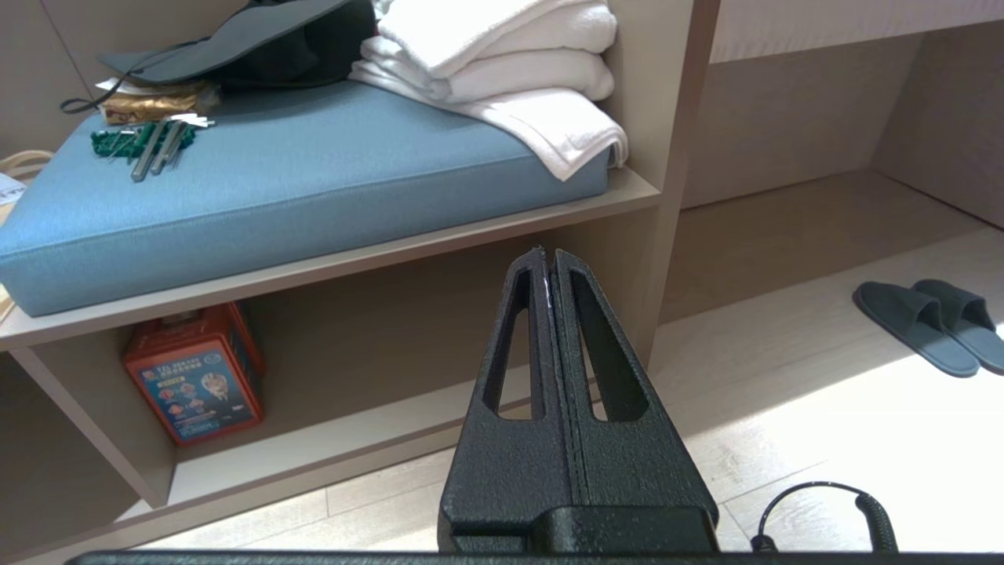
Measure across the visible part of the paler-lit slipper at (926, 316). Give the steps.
True span ≈ 11.4 cm
Opposite edges: (906, 345), (938, 300)
Span in the image = √((938 − 906)² + (345 − 300)²) = 55 px
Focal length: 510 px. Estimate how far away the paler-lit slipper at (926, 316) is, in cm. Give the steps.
Distance = focal length × true span / span in the image = 510 × 11.4 / 55 = 105.7 cm
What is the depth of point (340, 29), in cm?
79.7
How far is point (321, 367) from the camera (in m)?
0.939
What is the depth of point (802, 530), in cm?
76.3
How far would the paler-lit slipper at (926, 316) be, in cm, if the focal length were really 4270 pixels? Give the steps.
Distance = focal length × true span / span in the image = 4270 × 11.4 / 55 = 885.1 cm
